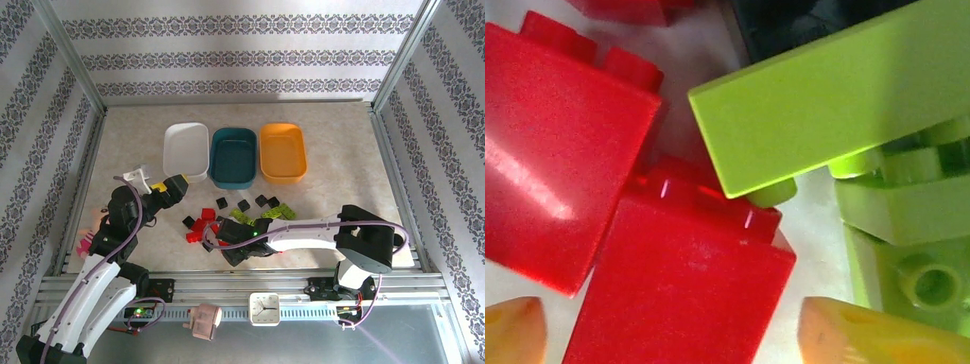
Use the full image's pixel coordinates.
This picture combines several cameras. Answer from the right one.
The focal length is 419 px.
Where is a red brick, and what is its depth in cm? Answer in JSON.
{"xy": [676, 300], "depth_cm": 7.3}
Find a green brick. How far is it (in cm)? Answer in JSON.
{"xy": [851, 108], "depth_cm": 6.6}
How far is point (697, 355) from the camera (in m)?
0.074
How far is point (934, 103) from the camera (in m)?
0.065
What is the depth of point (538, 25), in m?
0.069
